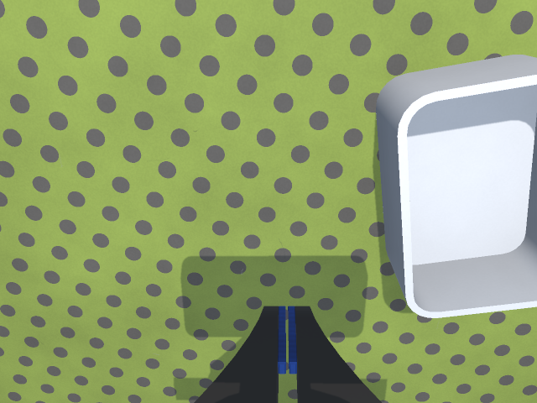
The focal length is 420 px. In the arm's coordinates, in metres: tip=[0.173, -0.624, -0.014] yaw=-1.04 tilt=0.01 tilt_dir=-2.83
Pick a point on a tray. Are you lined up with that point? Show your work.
Tray: at (461, 185)
Going straight down, the gripper lands at: (286, 220)
Offset right in the picture ≈ 0.074 m
Offset up in the picture ≈ 0.018 m
Picture right, in the arm's axes = (cos(yaw), sin(yaw)) = (cos(-1.04), sin(-1.04)) = (0.506, -0.862)
Picture up, in the arm's axes = (-sin(yaw), cos(yaw)) = (0.862, 0.506)
Move = offset right · picture right + offset up · picture up = 0.074 · (0.506, -0.862) + 0.018 · (0.862, 0.506) = (0.053, -0.055) m
Target = tip + move = (0.173, -0.624) + (0.053, -0.055) = (0.226, -0.679) m
Length of the move = √(0.053² + (-0.055)²) = 0.076 m
Lined up (within 0.02 m)? 0.076 ≥ 0.02, so no
